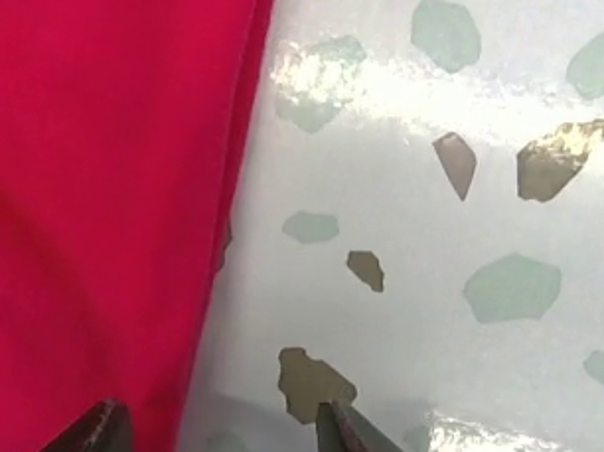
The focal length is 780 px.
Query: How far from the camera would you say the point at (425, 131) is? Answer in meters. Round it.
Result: 0.17 m or so.
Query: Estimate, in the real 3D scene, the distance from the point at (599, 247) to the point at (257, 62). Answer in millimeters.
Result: I'd say 80 mm.
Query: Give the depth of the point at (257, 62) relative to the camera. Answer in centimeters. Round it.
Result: The depth is 16 cm.
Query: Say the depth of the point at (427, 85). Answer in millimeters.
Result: Somewhere near 165 mm.
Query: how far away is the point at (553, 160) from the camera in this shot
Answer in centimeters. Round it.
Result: 16 cm, roughly.
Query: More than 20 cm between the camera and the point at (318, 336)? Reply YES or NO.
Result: NO
